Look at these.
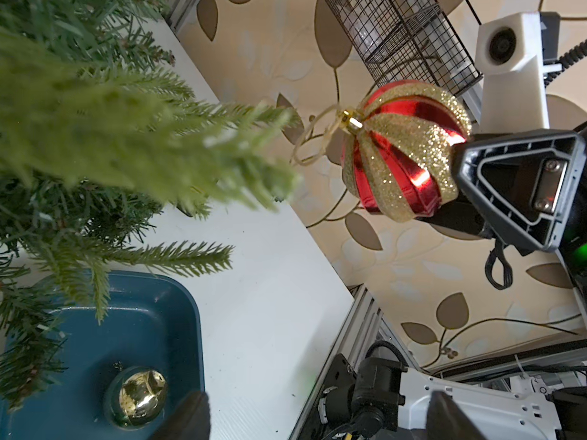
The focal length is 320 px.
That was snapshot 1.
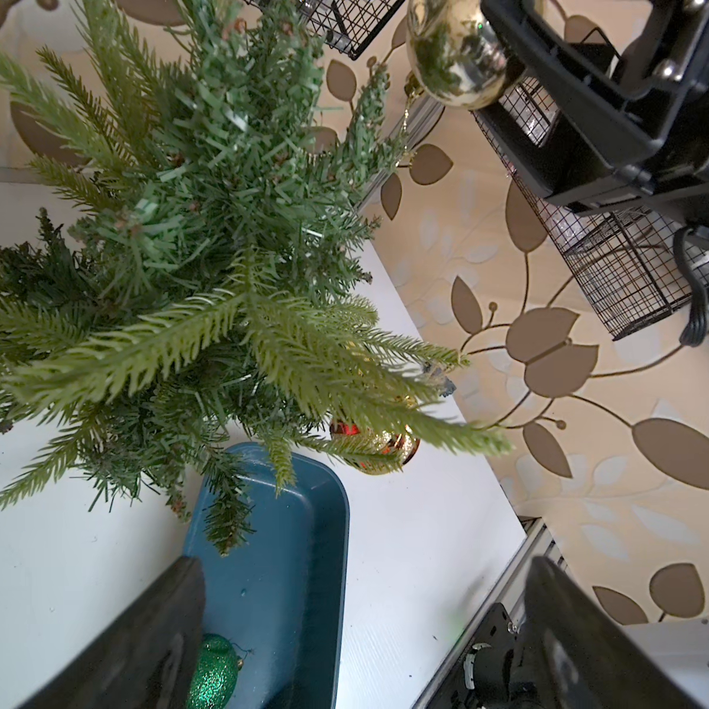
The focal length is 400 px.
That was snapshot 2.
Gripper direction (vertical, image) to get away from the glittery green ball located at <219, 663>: up.
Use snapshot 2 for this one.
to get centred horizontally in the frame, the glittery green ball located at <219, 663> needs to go right.
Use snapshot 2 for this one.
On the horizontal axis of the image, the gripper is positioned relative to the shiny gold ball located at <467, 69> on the left.
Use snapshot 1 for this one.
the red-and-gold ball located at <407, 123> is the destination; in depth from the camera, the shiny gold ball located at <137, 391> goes closer
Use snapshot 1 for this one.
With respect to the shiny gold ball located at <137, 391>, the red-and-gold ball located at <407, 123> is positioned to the right in the frame.
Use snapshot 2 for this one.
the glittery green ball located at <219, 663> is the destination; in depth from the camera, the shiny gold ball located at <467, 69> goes farther
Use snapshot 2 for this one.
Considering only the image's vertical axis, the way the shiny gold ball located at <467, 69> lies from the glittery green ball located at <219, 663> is up.
